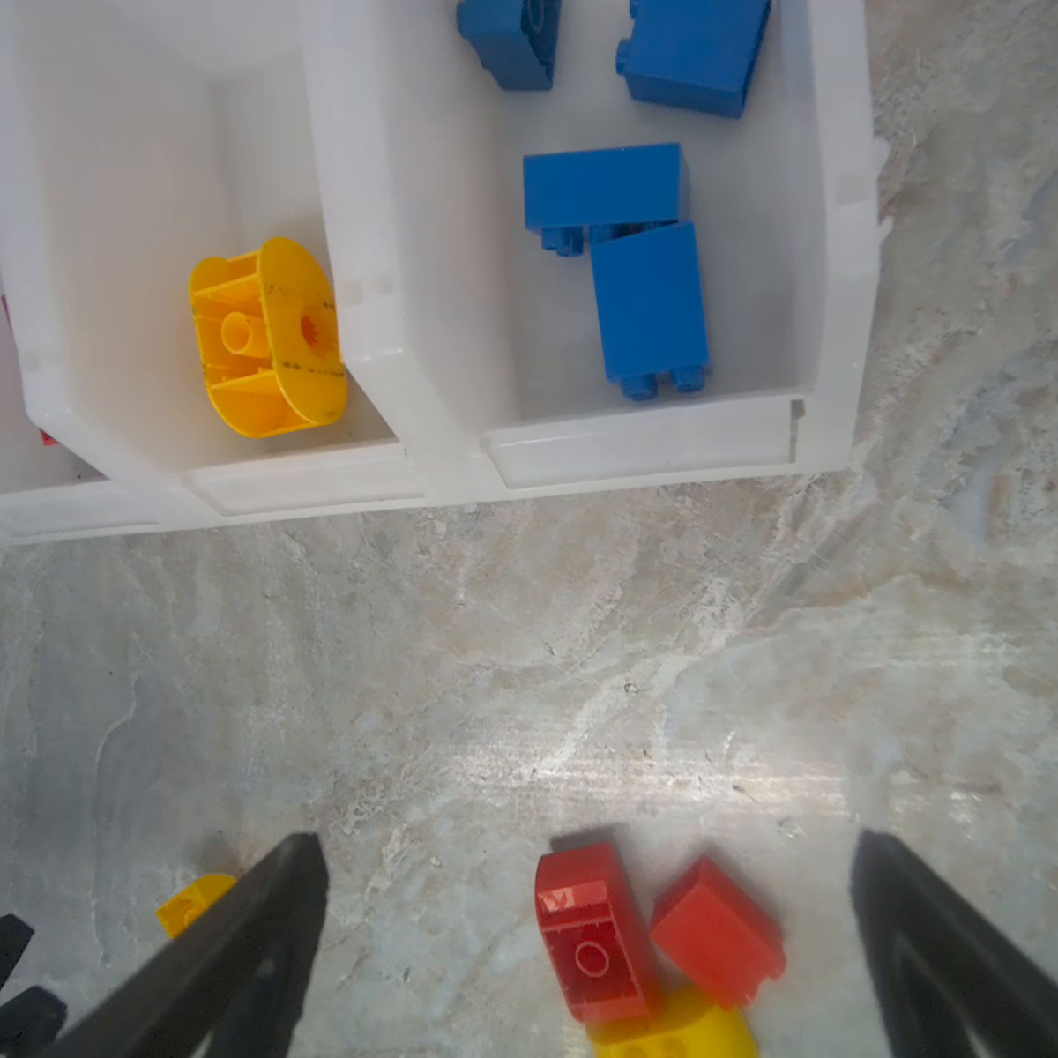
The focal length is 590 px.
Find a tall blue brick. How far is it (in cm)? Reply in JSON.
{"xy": [689, 53], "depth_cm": 18.1}
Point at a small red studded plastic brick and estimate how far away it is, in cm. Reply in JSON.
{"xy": [713, 931], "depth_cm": 21.4}
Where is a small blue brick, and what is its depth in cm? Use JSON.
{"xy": [502, 34], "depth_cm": 18.1}
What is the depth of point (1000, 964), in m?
0.064
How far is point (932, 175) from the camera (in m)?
0.184
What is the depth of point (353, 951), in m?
0.281
